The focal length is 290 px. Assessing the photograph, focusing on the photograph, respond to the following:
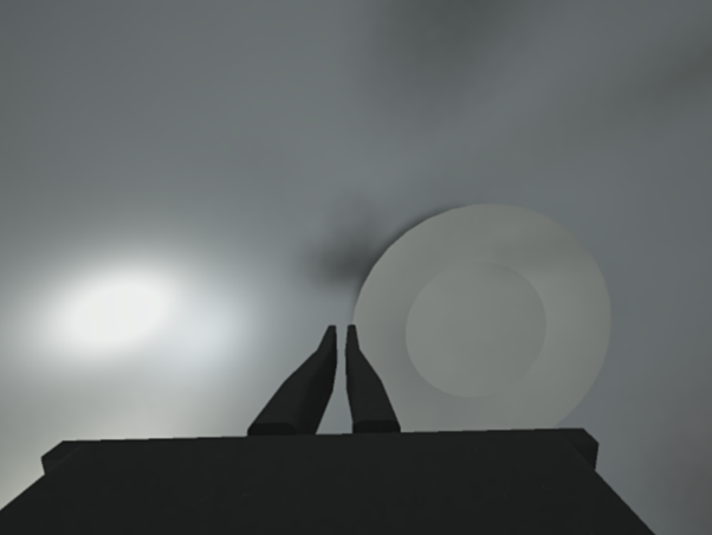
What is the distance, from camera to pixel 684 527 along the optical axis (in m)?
0.26

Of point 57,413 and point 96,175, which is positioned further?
point 57,413

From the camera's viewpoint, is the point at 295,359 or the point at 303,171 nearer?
the point at 303,171

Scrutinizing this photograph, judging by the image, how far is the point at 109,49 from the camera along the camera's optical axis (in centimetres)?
20.1

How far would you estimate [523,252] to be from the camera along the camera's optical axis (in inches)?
8.34

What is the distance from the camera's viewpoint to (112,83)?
20.4 centimetres

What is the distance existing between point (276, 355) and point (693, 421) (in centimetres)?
36.5

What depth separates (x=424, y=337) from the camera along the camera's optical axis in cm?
22.8

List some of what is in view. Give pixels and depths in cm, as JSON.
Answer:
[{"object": "plate", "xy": [485, 321], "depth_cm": 22.6}]

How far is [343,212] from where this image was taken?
0.22 meters

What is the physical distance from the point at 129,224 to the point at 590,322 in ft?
1.17

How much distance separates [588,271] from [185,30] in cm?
33.1

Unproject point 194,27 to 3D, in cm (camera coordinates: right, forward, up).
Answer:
(-10.8, 19.9, 16.1)

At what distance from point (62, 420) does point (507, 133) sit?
420mm

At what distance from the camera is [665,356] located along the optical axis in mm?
235

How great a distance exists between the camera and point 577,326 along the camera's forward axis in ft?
0.72

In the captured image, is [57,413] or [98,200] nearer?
[98,200]

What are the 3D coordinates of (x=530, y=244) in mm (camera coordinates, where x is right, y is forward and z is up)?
(129, 209, 16)
